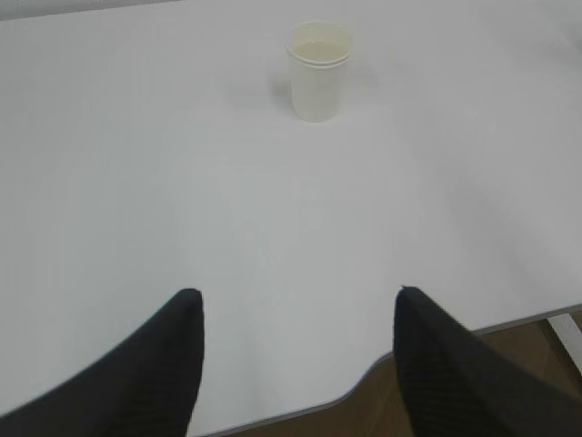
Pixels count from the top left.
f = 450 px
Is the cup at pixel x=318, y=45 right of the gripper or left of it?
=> right
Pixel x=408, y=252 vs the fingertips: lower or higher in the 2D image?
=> higher
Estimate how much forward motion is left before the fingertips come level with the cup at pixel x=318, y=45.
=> 423 mm
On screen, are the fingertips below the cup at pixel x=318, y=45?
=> yes
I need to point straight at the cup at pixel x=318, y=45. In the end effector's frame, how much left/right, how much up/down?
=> right by 25 mm / up by 57 mm
